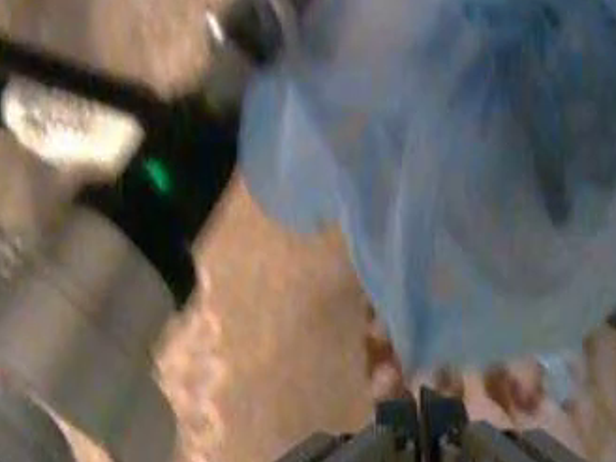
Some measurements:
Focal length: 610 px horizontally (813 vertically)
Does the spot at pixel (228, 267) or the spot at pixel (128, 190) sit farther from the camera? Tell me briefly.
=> the spot at pixel (228, 267)
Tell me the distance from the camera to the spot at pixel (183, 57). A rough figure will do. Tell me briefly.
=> Estimated at 88 centimetres.
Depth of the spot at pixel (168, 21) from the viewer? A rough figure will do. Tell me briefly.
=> About 92 centimetres from the camera.
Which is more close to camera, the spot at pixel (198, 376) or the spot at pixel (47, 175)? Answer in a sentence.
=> The nearer one is the spot at pixel (198, 376).
